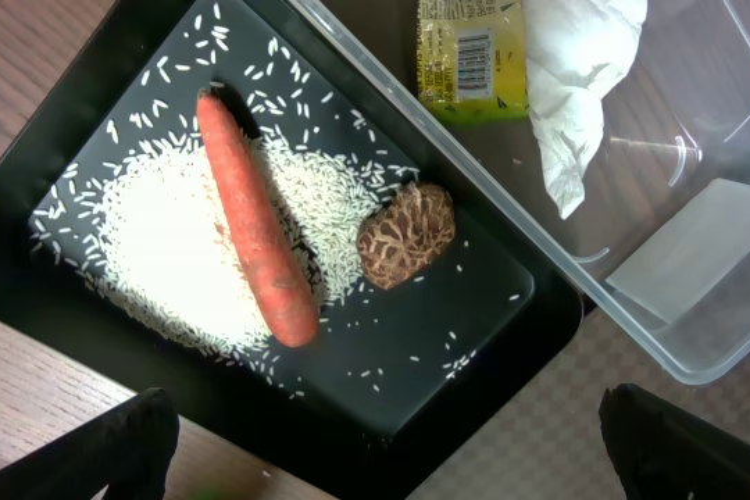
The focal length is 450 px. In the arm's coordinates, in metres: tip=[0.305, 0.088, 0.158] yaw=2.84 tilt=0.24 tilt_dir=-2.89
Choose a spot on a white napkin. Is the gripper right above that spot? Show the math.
White napkin: pixel (584, 32)
Going straight down, the gripper lands at: (327, 215)
Error right in the picture ≈ 0.126 m
Error up in the picture ≈ 0.093 m
Picture right, in the arm's axes = (cos(yaw), sin(yaw)) = (cos(2.84), sin(2.84)) = (-0.955, 0.297)
Picture up, in the arm's axes = (-sin(yaw), cos(yaw)) = (-0.297, -0.955)
Move = error right · picture right + error up · picture up = 0.126 · (-0.955, 0.297) + 0.093 · (-0.297, -0.955) = (-0.148, -0.051) m
New position = tip + move = (0.305, 0.088) + (-0.148, -0.051) = (0.157, 0.037) m
Distance to move = √((-0.148)² + (-0.051)²) = 0.157 m
Lined up (within 0.02 m)? 0.157 ≥ 0.02, so no
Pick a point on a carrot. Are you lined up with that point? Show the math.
Carrot: pixel (278, 284)
Going straight down, the gripper lands at: (327, 215)
Error right in the picture ≈ -0.027 m
Error up in the picture ≈ -0.028 m
Picture right, in the arm's axes = (cos(yaw), sin(yaw)) = (cos(2.84), sin(2.84)) = (-0.955, 0.297)
Picture up, in the arm's axes = (-sin(yaw), cos(yaw)) = (-0.297, -0.955)
Move = error right · picture right + error up · picture up = -0.027 · (-0.955, 0.297) + (-0.028) · (-0.297, -0.955) = (0.034, 0.019) m
New position = tip + move = (0.305, 0.088) + (0.034, 0.019) = (0.339, 0.107) m
Distance to move = √(0.034² + 0.019²) = 0.039 m
Lined up (within 0.02 m)? 0.039 ≥ 0.02, so no
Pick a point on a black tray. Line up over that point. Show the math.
Black tray: pixel (361, 439)
Going straight down, the gripper lands at: (327, 215)
Error right in the picture ≈ 0.017 m
Error up in the picture ≈ -0.160 m
Picture right, in the arm's axes = (cos(yaw), sin(yaw)) = (cos(2.84), sin(2.84)) = (-0.955, 0.297)
Picture up, in the arm's axes = (-sin(yaw), cos(yaw)) = (-0.297, -0.955)
Move = error right · picture right + error up · picture up = 0.017 · (-0.955, 0.297) + (-0.160) · (-0.297, -0.955) = (0.031, 0.158) m
New position = tip + move = (0.305, 0.088) + (0.031, 0.158) = (0.336, 0.246) m
Distance to move = √(0.031² + 0.158²) = 0.161 m
Lined up to begin with (within 0.02 m)? 0.161 ≥ 0.02, so no
